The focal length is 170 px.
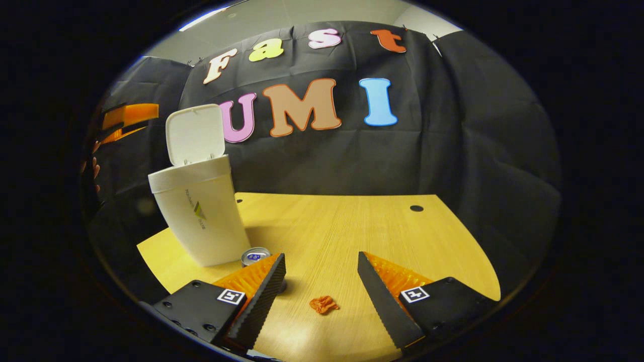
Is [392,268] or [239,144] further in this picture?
[239,144]

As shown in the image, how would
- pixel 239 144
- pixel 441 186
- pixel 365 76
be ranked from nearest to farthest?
pixel 365 76 < pixel 441 186 < pixel 239 144

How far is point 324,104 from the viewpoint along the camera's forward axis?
0.633 m

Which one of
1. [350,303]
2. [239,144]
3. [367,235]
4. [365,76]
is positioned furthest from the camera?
[239,144]

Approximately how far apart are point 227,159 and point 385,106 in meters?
0.670

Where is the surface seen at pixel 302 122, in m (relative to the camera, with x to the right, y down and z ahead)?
(-0.075, -0.385, 0.687)

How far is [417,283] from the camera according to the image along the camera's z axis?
0.082m

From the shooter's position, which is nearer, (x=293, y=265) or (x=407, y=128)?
(x=293, y=265)

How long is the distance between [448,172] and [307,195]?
71.6 centimetres

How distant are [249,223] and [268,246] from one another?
176 mm

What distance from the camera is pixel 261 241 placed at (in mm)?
430

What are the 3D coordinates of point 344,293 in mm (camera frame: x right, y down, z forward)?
(48, 198, 249)

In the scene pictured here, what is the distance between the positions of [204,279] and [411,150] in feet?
2.984

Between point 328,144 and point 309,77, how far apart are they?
0.403 meters

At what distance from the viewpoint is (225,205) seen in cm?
31.6

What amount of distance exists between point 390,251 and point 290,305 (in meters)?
0.260

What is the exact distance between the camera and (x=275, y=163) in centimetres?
79.1

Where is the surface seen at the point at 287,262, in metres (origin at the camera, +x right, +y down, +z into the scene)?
(-0.070, 0.168, 0.343)

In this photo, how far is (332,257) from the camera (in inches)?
13.95

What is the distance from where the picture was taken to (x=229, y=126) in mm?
752

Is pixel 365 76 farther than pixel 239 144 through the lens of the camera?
No

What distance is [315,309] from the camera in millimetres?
216

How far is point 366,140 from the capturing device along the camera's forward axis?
668mm
